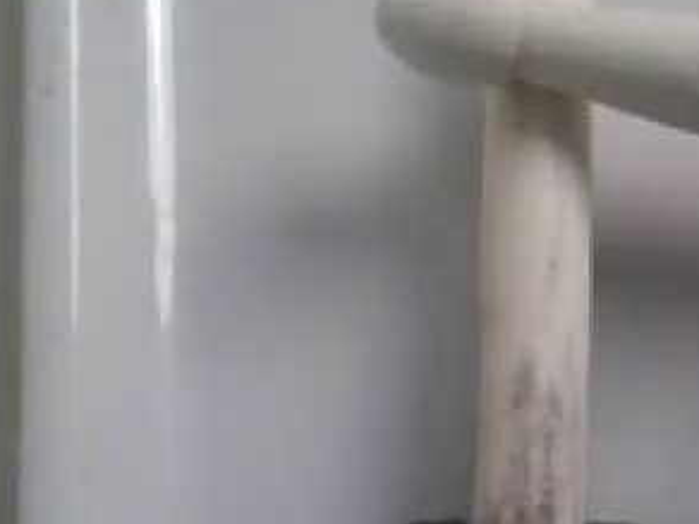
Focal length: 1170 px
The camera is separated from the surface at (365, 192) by 5.9 inches.
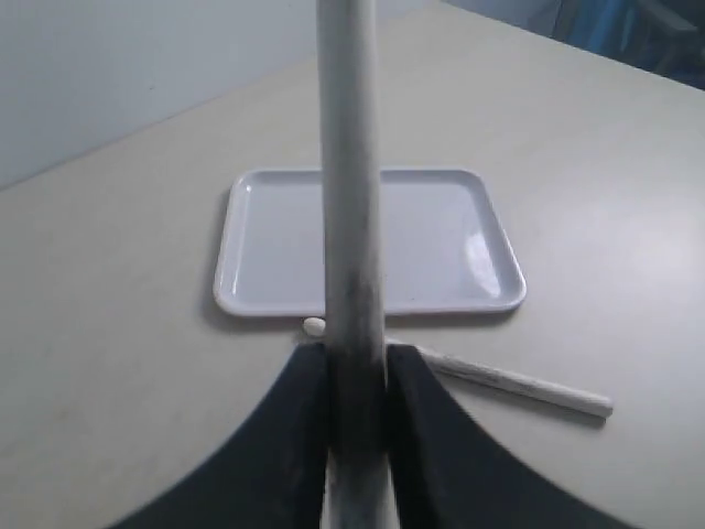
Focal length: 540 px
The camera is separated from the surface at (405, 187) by 21.8 inches.
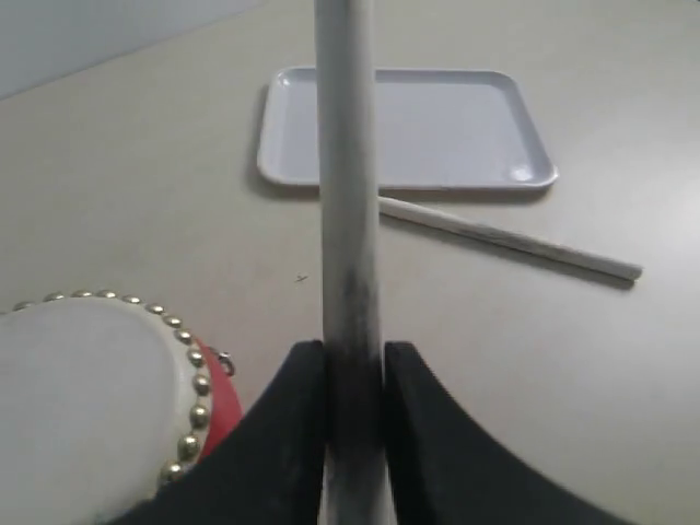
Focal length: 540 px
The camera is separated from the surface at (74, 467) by 7.4 inches.
